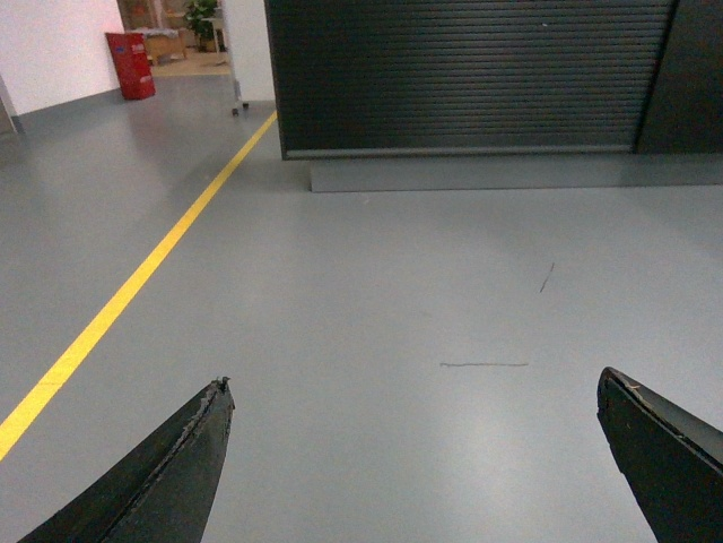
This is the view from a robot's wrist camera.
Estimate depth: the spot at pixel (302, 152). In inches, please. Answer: About 67.9 inches
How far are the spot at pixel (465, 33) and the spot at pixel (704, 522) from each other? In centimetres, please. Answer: About 172.2 centimetres
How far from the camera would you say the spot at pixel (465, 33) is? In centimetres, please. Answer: About 153.1 centimetres
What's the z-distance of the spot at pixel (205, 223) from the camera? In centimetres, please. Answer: About 161.5 centimetres
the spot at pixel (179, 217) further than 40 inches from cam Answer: Yes
